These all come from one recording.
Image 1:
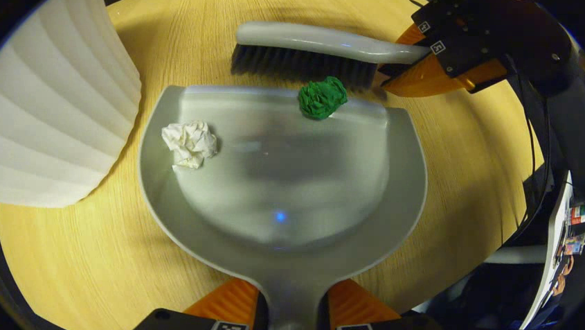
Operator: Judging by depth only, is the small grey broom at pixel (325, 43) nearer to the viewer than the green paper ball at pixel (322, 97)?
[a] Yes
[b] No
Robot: a
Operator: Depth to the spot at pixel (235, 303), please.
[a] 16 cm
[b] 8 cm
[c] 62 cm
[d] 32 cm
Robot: b
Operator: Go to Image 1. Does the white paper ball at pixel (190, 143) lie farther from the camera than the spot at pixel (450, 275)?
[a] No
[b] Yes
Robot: a
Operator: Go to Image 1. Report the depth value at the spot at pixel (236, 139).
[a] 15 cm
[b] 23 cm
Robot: a
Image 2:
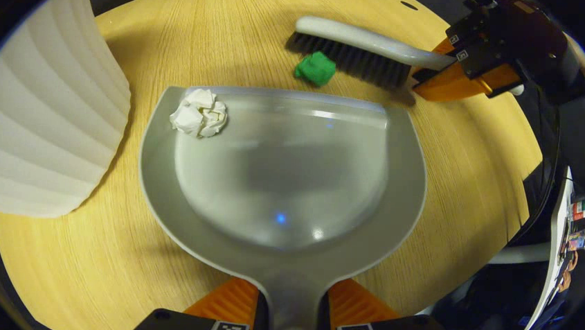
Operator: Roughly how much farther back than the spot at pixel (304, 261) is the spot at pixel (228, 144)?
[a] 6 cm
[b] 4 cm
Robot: b
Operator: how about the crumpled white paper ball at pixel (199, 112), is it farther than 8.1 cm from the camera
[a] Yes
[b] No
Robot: a
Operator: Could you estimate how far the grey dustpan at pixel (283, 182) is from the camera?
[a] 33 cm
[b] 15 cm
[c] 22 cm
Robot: b
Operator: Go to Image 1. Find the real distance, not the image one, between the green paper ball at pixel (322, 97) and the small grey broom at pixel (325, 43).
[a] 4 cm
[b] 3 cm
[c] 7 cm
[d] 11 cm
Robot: a
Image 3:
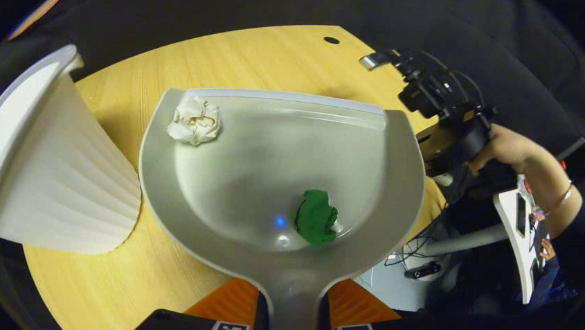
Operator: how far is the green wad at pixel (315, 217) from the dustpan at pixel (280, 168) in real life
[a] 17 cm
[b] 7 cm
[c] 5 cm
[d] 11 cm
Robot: c
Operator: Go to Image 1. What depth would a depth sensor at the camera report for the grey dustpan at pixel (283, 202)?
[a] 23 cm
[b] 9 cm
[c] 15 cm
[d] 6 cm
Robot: c
